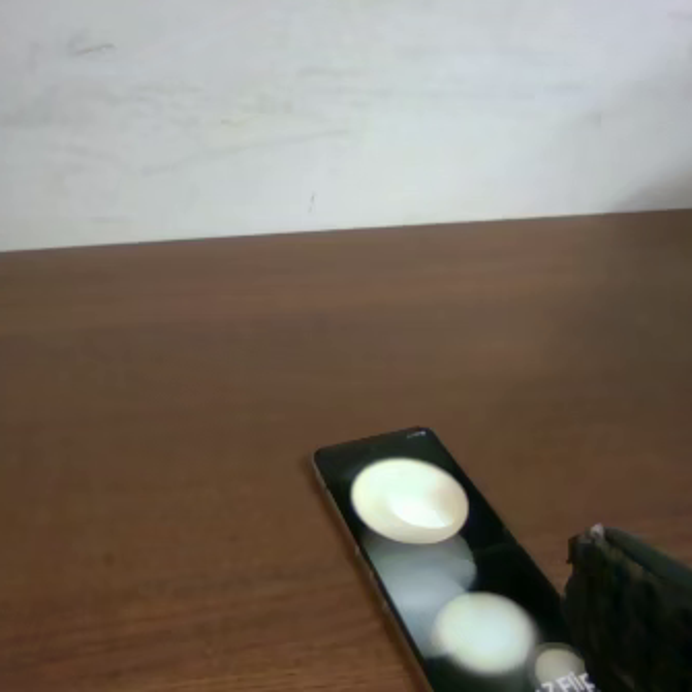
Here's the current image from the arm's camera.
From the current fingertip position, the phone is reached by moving 84 mm to the right, 156 mm down and 131 mm forward.
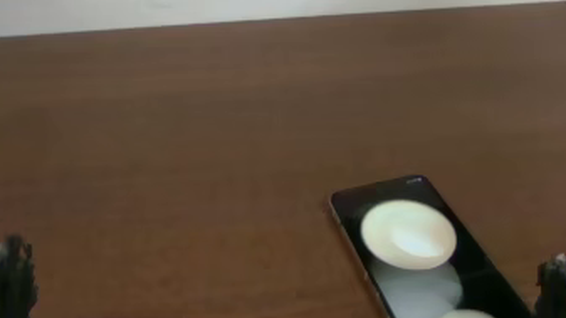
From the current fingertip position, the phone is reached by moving 84 mm to the right, 156 mm down and 130 mm forward.
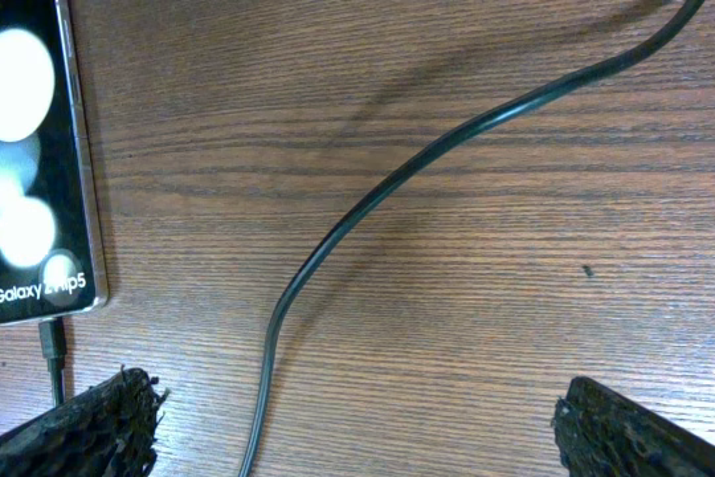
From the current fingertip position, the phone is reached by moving 178 mm to the left, 72 mm up and 165 mm forward.
